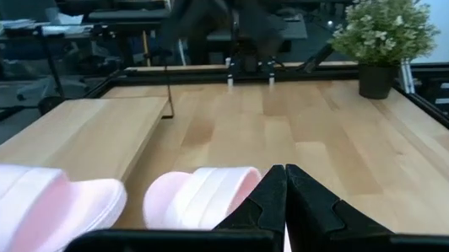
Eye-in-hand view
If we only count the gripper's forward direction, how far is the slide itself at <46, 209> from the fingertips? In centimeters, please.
8.1 centimeters
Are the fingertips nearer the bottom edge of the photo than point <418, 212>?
no
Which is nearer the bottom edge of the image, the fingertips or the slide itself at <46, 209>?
the slide itself at <46, 209>
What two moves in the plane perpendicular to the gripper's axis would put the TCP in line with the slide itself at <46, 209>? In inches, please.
7.0 inches to the left, then 3.0 inches down
